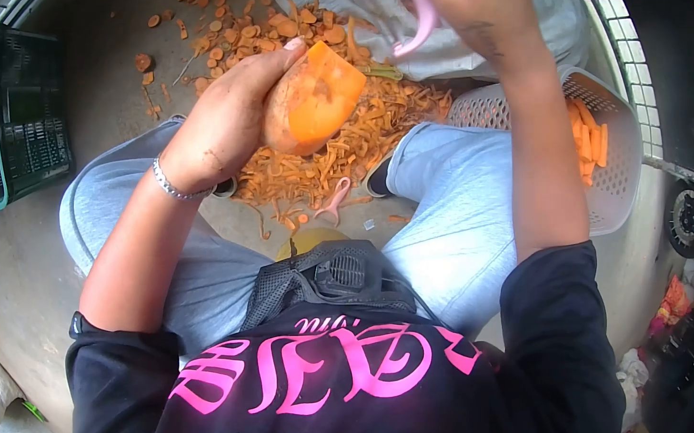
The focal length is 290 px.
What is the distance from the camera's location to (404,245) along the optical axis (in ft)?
1.331

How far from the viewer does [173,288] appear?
0.281m

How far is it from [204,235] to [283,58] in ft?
0.888

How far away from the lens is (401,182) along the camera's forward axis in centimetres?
59.4

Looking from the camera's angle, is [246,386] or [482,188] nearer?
[246,386]

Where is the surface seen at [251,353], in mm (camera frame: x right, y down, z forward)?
(-73, 109, 206)

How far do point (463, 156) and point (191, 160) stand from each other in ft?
1.147

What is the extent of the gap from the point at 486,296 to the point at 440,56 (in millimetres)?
491

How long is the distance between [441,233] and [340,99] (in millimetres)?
256

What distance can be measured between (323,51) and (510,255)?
310 mm

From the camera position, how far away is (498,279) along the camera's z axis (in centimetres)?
33.1

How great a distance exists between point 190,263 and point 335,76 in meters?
0.260

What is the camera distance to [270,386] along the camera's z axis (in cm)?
17.0

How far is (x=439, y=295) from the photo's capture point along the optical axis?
357mm

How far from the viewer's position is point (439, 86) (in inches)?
26.76

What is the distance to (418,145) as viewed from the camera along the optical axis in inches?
23.16

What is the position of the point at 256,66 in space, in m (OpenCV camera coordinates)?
(-0.049, -0.086, 0.145)

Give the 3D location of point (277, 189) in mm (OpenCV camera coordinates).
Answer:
(-172, -67, 713)

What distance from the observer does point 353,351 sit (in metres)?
0.199
